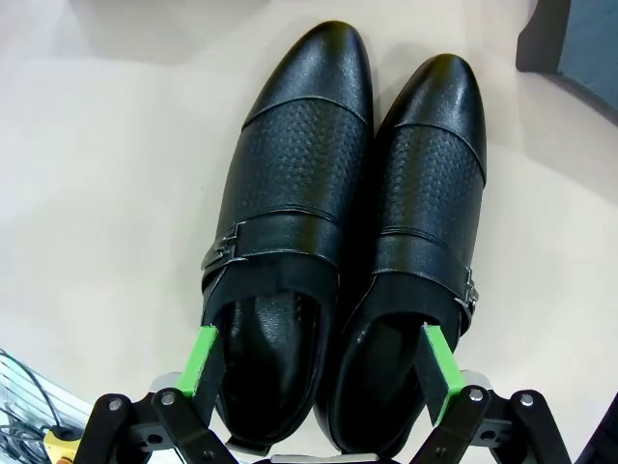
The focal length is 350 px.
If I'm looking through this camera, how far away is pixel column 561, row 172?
9 inches.
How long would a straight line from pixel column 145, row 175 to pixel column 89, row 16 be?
7 inches.
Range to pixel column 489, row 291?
10 inches.
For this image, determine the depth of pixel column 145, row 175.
10 inches.
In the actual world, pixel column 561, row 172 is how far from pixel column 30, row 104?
19 inches.
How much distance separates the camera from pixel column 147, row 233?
10 inches.
